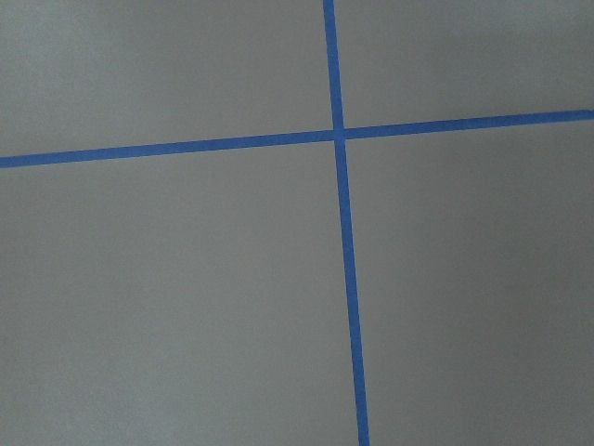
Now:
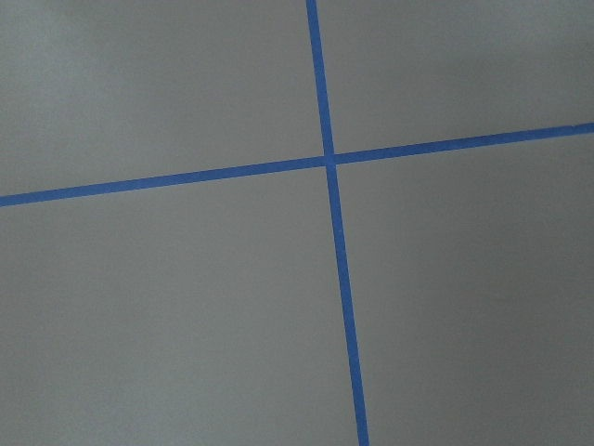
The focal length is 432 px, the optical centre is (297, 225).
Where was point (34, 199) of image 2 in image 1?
[23, 163]
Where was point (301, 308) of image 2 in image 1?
[303, 287]
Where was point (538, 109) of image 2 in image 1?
[556, 91]
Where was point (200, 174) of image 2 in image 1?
[201, 143]
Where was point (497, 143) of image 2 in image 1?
[512, 124]
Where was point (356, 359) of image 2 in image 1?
[358, 342]
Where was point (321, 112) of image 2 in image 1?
[332, 84]
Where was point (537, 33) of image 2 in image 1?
[558, 13]
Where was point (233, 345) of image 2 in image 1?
[230, 324]
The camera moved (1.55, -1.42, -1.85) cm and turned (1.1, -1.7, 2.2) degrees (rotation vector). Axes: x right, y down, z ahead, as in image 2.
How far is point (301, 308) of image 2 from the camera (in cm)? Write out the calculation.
In image 1: (303, 287)
Lens distortion: small
Corrected for the turn = (303, 287) rotated by (-1.1, 1.7, -2.2) degrees = (318, 295)
Parallax in x = 318 - 301 = 17 px
Pixels from centre = 318 - 297 = 21 px
Depth = (focal length * move right - pixels from centre * move ahead) / parallax = (432 * 1.55 - 21 * (-1.85)) / 17 = (669.6 - (-38.85)) / 17 = 708.45 / 17 = 41.7 cm
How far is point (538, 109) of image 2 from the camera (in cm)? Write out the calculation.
In image 1: (556, 91)
Lens distortion: small
Corrected for the turn = (556, 91) rotated by (-1.1, 1.7, -2.2) degrees = (567, 87)
Parallax in x = 567 - 538 = 29 px
Pixels from centre = 567 - 297 = 270 px
Depth = (focal length * move right - pixels from centre * move ahead) / parallax = (432 * 1.55 - 270 * (-1.85)) / 29 = (669.6 - (-499.5)) / 29 = 1169.1 / 29 = 40.3 cm
